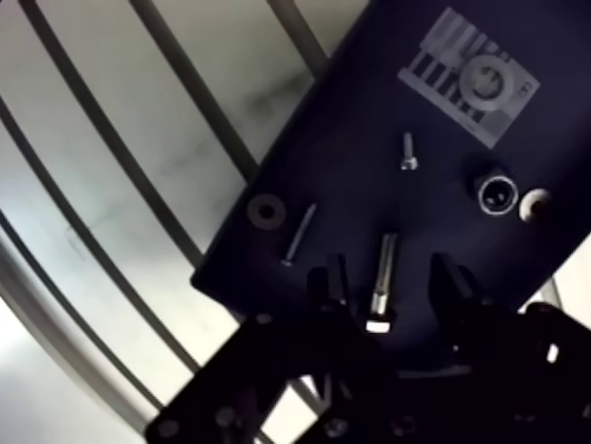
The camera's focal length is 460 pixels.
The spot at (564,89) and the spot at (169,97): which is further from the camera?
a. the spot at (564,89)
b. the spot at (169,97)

b

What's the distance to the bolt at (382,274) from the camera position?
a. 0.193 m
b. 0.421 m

a

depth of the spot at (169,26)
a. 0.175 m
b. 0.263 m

a

